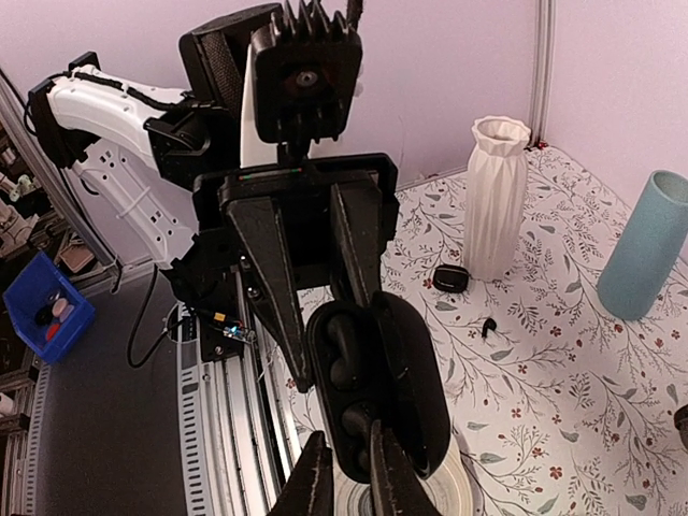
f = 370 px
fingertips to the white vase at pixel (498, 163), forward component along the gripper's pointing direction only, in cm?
33.4 cm
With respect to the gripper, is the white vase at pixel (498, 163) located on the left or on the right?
right
